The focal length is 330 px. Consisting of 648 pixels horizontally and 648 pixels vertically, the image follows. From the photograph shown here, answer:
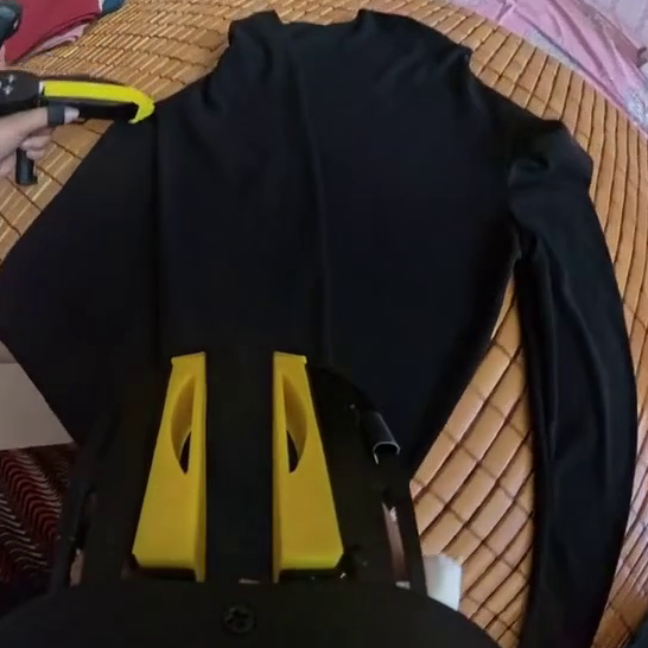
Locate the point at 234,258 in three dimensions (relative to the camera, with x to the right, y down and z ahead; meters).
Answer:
(-0.079, -0.061, 0.291)

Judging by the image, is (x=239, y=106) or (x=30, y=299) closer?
(x=30, y=299)

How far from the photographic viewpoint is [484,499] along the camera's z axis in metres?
0.26

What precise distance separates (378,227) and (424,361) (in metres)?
0.13

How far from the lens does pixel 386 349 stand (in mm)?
280

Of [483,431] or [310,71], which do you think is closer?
[483,431]

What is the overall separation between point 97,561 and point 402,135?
0.41 m

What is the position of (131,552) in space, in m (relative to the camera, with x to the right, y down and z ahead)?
(-0.035, 0.045, 0.047)

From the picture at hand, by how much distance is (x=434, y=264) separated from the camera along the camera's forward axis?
0.989 feet

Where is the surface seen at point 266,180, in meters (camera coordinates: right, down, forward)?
(-0.052, -0.143, 0.313)

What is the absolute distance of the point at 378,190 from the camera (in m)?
0.32

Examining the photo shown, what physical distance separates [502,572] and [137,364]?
0.40 meters

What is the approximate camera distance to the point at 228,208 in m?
0.30

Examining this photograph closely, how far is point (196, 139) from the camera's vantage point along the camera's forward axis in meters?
0.33

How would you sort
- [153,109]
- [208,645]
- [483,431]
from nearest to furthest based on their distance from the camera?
[208,645], [483,431], [153,109]

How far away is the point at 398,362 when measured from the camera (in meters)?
0.28

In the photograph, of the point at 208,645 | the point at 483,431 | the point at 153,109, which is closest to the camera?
the point at 208,645

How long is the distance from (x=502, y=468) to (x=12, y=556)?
601 millimetres

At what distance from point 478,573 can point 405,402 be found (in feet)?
0.59

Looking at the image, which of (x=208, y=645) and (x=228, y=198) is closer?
(x=208, y=645)

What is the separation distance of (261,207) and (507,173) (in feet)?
0.90

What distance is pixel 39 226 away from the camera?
0.30 meters

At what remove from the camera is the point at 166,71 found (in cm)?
39.2
